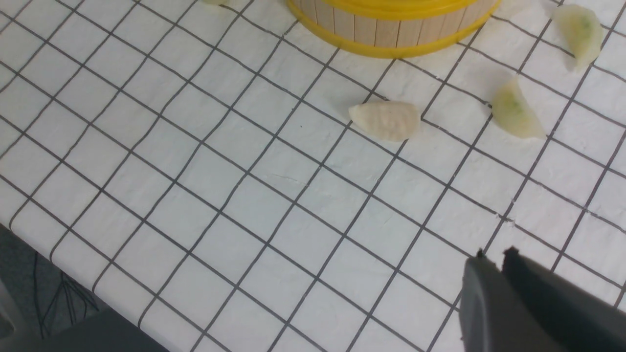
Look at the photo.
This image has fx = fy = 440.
Q1. Width across the dumpling near (x=386, y=120), please.
a: 0.065m
b: 0.131m
c: 0.032m
A1. c

Q2. What size is the dumpling near (x=386, y=120) along its longest edge?
a: 0.027m
b: 0.057m
A2. b

